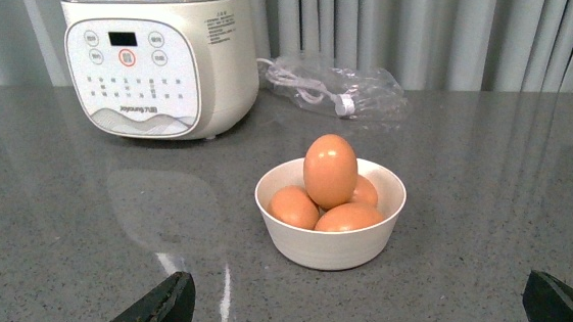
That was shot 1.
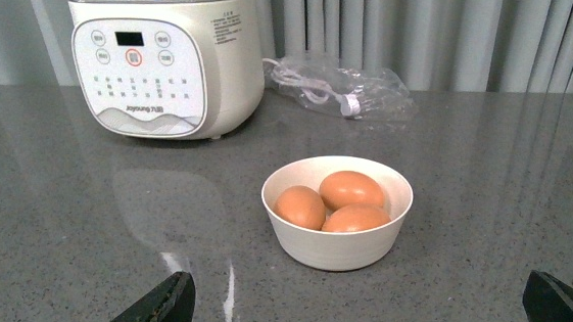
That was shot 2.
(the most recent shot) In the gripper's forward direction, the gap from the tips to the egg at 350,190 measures 0.221 m.
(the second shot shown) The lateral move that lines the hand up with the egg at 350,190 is 0.018 m right.
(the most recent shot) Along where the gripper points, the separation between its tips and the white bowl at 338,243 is 0.149 m.
